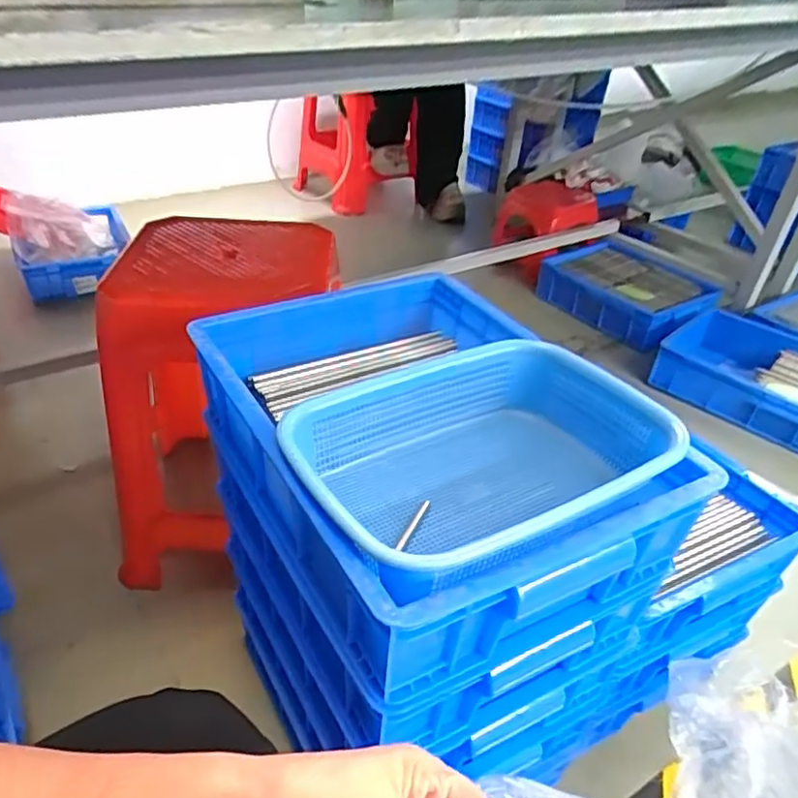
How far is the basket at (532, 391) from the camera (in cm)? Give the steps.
Edges: (323, 510), (652, 401)
Real span ≈ 27.9 cm
Apparent span = √((652 − 323)² + (510 − 401)²) = 347 px
Focal length ≈ 630 px
Depth = focal length × real span ÷ apparent span = 630 × 27.9 ÷ 347 = 50.7 cm
